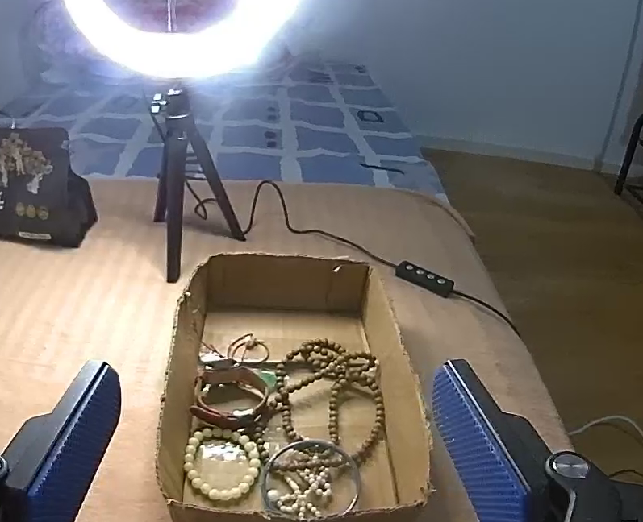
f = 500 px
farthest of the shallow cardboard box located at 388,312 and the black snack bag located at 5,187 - The black snack bag
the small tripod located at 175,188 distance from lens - 51.3cm
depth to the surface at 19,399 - 35.6cm
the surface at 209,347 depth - 42.8cm
